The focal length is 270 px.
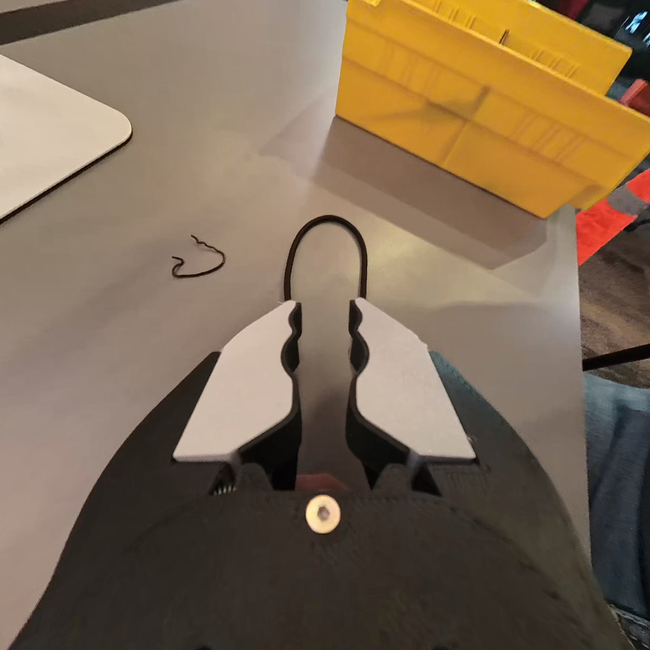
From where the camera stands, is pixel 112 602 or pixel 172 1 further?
pixel 172 1

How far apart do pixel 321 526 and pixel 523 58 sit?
33.1 cm

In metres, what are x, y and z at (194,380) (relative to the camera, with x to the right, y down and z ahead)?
(-0.039, 0.017, 0.082)

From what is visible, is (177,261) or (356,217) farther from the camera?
(356,217)

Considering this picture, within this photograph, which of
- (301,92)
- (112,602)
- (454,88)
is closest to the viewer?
(112,602)

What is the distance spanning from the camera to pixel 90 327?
0.510 ft

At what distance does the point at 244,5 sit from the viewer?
38.8cm

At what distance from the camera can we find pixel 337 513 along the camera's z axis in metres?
0.049

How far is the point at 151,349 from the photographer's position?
15.7 cm

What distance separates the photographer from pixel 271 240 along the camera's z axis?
0.211 meters

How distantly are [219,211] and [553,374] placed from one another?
28.9 cm

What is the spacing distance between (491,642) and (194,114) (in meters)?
0.359

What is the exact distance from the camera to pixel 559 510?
53mm

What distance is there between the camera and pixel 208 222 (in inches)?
8.09

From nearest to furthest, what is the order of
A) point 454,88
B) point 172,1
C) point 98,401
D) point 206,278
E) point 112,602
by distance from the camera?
1. point 112,602
2. point 98,401
3. point 206,278
4. point 454,88
5. point 172,1

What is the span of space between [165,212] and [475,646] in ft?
0.817

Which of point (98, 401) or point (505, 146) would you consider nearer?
point (98, 401)

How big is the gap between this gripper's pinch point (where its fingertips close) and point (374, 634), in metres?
0.118

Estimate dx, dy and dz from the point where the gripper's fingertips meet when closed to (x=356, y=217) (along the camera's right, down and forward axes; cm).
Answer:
(2.8, -8.5, 10.1)

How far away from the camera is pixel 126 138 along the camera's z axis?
0.221 metres

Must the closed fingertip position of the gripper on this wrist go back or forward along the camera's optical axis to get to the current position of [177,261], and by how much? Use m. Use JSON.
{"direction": "forward", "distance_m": 0.043}

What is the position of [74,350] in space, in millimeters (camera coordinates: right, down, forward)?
(-136, 14, 148)

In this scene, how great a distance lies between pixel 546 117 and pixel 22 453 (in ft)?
1.376

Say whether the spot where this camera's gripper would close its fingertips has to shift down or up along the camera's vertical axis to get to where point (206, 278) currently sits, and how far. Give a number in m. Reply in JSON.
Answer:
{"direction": "up", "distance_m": 0.021}

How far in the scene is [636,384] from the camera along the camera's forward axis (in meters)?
1.190

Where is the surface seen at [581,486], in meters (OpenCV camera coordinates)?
(0.165, 0.104, 0.175)

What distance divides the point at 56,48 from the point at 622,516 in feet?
2.061
